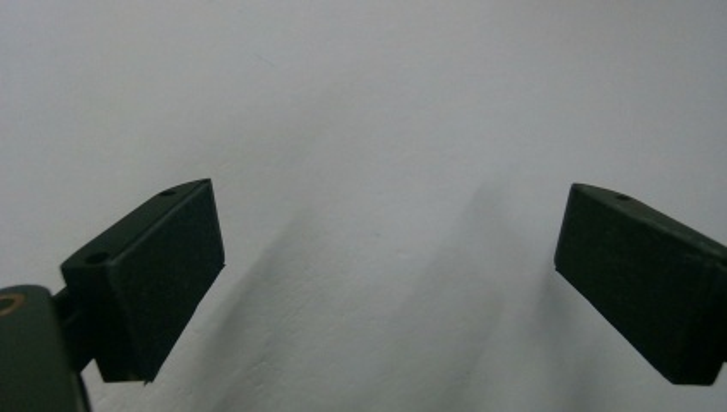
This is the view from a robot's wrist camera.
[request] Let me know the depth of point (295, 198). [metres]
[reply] 0.127 metres
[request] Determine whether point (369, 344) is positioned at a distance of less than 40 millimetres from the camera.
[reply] No
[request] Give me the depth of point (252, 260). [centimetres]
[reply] 11.8 centimetres
